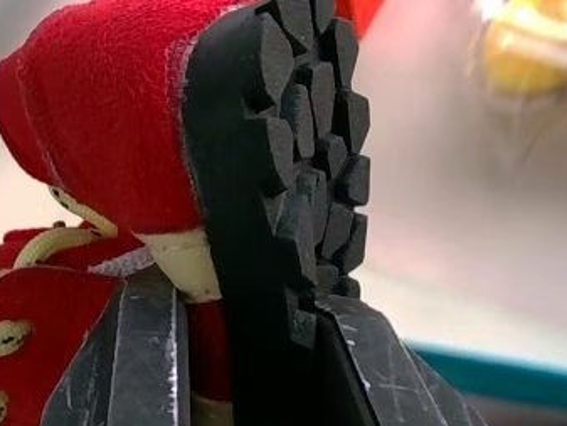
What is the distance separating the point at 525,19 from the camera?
0.929 ft

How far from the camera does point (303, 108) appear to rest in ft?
0.291

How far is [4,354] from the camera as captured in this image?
0.109 meters

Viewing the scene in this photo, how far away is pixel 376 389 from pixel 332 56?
0.053m

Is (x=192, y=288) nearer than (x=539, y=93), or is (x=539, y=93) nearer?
(x=192, y=288)

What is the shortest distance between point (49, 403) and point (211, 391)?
2.4cm

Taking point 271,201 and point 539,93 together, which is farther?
point 539,93

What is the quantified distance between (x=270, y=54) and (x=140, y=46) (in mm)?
17

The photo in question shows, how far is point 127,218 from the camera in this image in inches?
3.30

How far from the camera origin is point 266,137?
0.074 m

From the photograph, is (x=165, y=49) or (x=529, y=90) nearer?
(x=165, y=49)

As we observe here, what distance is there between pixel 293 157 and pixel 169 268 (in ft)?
0.069

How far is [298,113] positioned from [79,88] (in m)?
0.028

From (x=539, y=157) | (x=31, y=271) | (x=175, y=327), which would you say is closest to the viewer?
(x=175, y=327)

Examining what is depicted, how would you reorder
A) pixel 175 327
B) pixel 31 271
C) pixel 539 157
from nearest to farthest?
pixel 175 327
pixel 31 271
pixel 539 157

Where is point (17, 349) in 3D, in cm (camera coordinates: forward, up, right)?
(10.9, -2.3, -4.6)

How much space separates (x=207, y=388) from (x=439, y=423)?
0.029 metres

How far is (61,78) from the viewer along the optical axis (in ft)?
0.284

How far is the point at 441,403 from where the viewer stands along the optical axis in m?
0.070

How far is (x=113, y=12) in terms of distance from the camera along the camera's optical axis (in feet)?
0.289

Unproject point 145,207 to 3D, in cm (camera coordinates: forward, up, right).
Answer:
(8.2, 0.1, -1.7)

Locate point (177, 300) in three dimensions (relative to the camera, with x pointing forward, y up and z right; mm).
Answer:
(81, -11, -13)

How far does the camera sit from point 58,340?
0.105 meters
